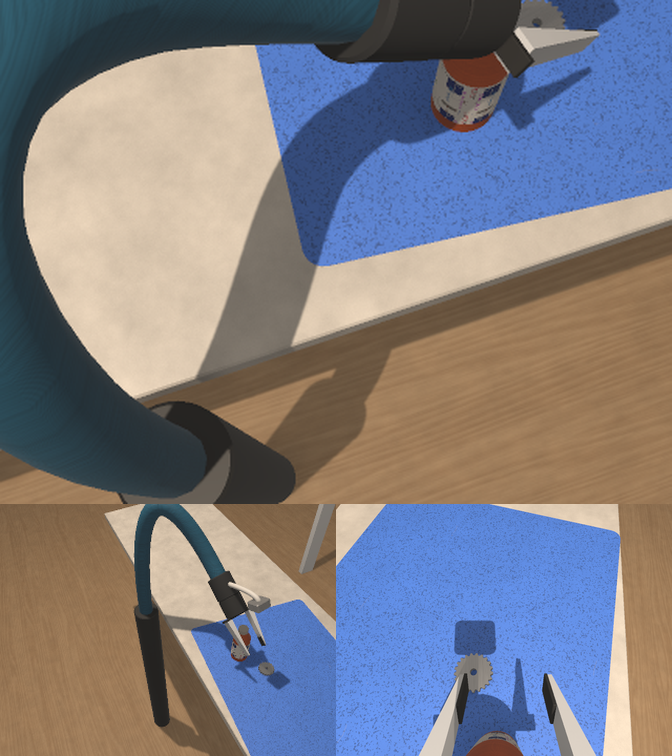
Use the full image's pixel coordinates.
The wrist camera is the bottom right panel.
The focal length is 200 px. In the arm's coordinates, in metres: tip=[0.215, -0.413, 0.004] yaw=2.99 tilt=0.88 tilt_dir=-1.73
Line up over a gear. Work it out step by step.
Gear: at (476, 665)
Spot straight below the gripper: (503, 694)
Offset right in the picture ~ -0.035 m
Offset up in the picture ~ 0.034 m
Picture right, in the arm's axes = (cos(yaw), sin(yaw)) = (cos(2.99), sin(2.99)) = (-0.989, 0.151)
Picture up, in the arm's axes = (-sin(yaw), cos(yaw)) = (-0.151, -0.989)
Move = offset right * picture right + offset up * picture up = -0.035 * (-0.989, 0.151) + 0.034 * (-0.151, -0.989) = (0.029, -0.039) m
Target = tip + move = (0.215, -0.413) + (0.029, -0.039) = (0.244, -0.452) m
Length of the move = sqrt(0.029**2 + (-0.039)**2) = 0.049 m
Lined up before moving (within 0.02 m)? 0.049 >= 0.02, so no
